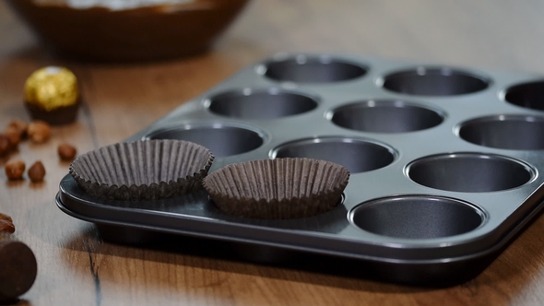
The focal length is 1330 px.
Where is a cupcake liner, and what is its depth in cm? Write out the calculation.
Position in the image: (277, 188)
Opposite edges: (206, 190), (347, 184)
Size in pixels = sqrt((347 - 206)**2 + (190 - 184)**2) = 141 px
Actual size ~ 6.7 cm
Distance from the camera = focal length * actual size / size in pixels = 1330 * 6.7 / 141 = 63.2 cm
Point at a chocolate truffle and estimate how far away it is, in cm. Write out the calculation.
Position in the image: (53, 95)
Opposite edges: (41, 68), (65, 123)
Size in pixels = sqrt((65 - 41)**2 + (123 - 68)**2) = 60 px
Actual size ~ 3.7 cm
Distance from the camera = focal length * actual size / size in pixels = 1330 * 3.7 / 60 = 82.0 cm
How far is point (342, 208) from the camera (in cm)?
61.1
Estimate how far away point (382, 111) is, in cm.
77.5
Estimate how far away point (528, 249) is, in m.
0.620
